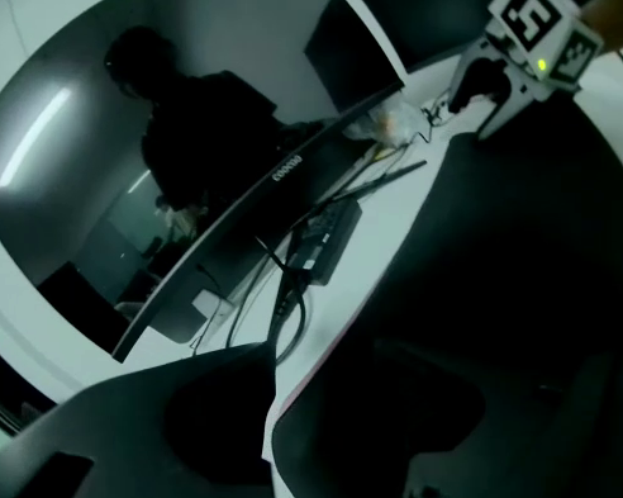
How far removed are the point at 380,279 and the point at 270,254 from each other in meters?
0.132

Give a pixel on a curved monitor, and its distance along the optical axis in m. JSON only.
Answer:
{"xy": [294, 159], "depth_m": 0.215}

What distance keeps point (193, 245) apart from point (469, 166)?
33.2cm

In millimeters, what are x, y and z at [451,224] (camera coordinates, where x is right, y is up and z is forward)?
(130, 23, 152)

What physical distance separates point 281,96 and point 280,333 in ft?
0.890

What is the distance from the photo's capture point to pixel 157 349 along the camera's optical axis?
1.037ft

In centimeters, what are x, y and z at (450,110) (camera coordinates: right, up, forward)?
(19.0, 19.5, 19.4)

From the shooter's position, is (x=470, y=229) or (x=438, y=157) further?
(x=438, y=157)

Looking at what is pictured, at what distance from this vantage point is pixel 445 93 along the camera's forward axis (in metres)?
0.420

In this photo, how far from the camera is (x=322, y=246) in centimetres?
20.8

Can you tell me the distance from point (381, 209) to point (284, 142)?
0.485ft

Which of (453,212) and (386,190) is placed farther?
(386,190)

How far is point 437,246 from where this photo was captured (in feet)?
0.484

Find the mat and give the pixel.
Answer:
(508,260)

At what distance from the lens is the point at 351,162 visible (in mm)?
377

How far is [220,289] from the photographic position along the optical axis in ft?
0.979

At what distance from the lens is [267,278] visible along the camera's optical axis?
27.5 centimetres

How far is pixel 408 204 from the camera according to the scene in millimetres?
212

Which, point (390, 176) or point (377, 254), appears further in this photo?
point (390, 176)
